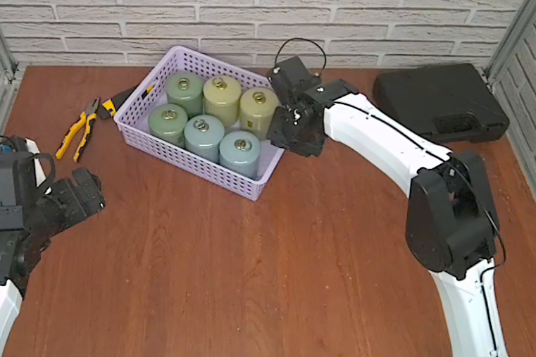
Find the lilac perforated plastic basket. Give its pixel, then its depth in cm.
(133, 117), 108.0 cm
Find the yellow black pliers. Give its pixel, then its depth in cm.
(97, 110), 112.8 cm
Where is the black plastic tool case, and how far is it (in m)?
(451, 103), 1.089 m
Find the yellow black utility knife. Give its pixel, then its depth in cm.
(112, 105), 112.9 cm
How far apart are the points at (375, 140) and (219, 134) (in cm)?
40.3
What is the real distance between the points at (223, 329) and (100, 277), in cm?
23.7
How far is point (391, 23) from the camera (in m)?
1.172
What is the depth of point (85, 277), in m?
0.907
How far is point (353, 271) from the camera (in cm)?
91.9
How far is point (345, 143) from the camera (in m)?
0.709
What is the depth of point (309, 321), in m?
0.861
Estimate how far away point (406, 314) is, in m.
0.872
